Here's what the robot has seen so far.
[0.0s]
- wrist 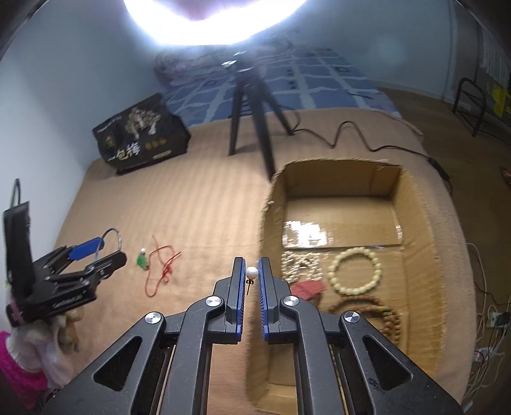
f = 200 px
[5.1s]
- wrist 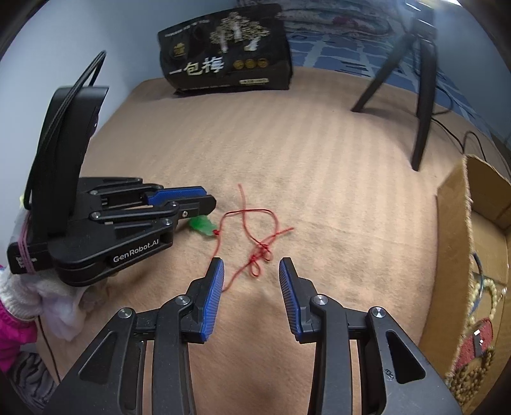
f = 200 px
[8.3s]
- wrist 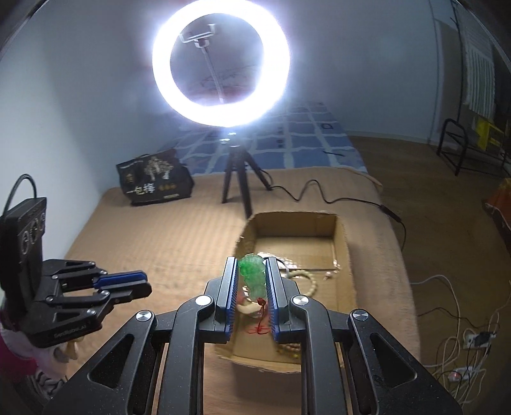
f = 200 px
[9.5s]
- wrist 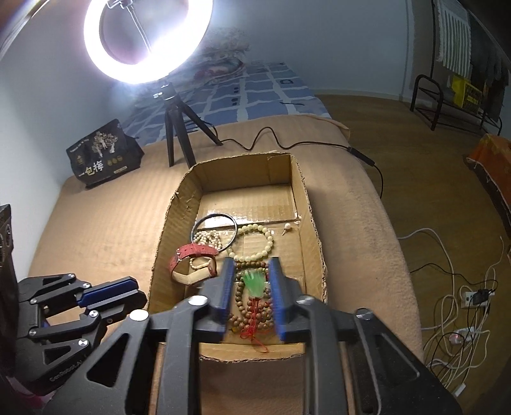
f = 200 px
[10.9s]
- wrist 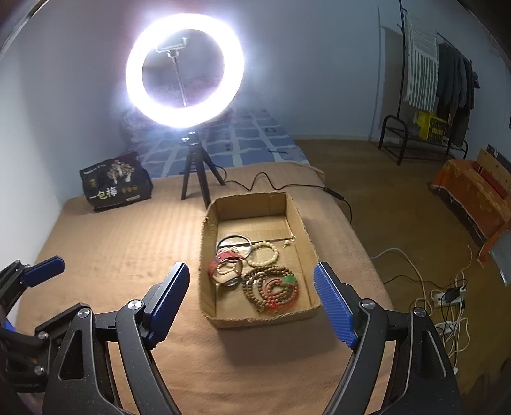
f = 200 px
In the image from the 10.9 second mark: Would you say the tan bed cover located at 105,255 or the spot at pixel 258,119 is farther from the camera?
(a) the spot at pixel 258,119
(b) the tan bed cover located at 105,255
(a)
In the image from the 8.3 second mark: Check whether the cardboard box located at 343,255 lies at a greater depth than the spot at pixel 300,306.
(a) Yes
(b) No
(a)
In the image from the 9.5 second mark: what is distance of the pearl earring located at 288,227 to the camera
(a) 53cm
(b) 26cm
(b)
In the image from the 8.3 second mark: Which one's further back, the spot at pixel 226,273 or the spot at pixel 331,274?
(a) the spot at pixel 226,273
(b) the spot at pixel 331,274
(b)
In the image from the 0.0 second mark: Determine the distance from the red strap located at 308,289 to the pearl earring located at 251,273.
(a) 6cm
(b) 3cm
(a)
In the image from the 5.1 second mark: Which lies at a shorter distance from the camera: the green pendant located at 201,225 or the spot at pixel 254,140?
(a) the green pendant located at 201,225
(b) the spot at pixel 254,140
(a)
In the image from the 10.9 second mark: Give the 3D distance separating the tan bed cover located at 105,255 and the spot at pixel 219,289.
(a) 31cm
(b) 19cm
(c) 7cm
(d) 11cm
(a)
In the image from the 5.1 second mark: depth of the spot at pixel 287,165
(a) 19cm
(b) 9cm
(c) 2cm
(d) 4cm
(a)
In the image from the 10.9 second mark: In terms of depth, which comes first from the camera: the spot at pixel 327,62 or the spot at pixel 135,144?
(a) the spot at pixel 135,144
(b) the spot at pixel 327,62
(a)
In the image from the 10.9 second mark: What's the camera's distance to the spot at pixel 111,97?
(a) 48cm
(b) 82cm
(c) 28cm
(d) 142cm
(b)
